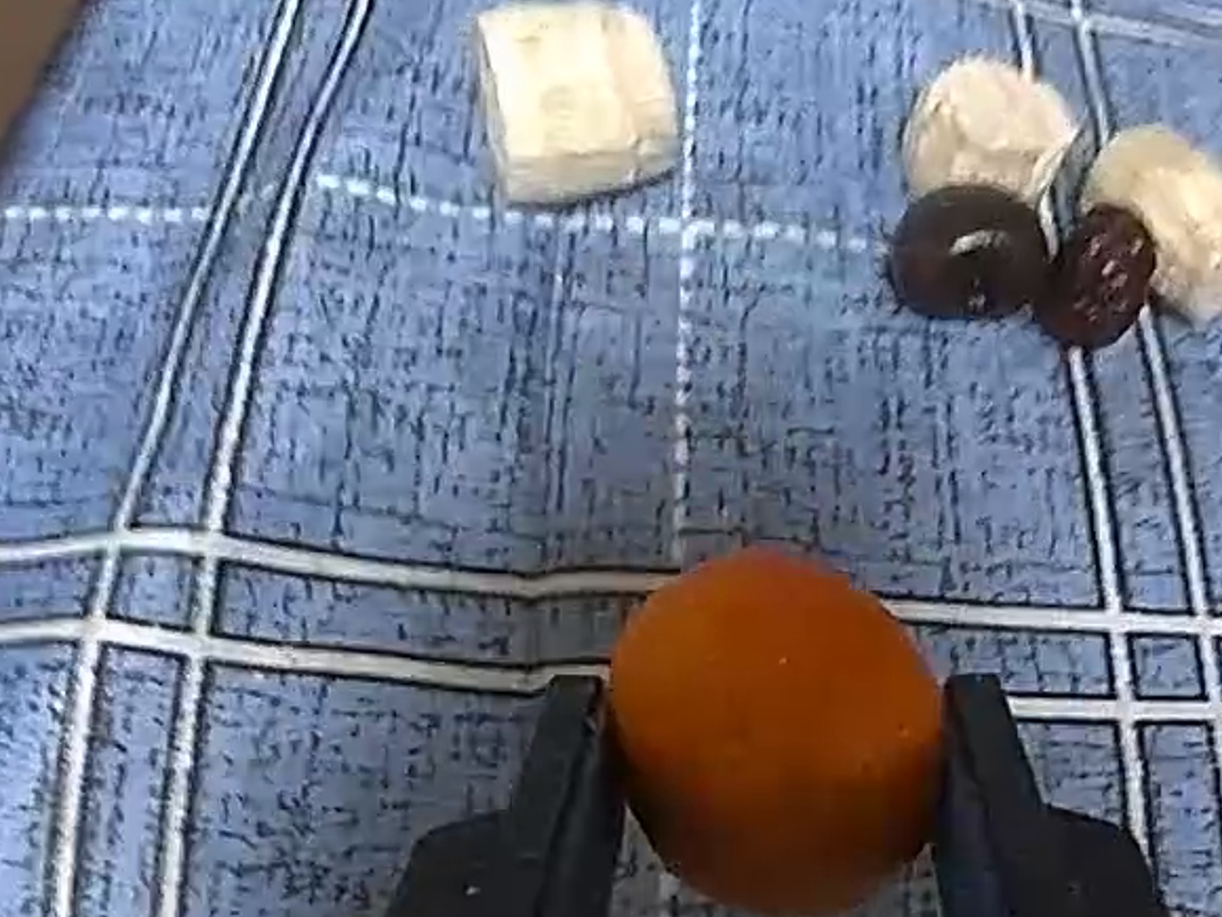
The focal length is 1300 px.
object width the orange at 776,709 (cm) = 2.8
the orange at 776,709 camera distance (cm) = 10.5
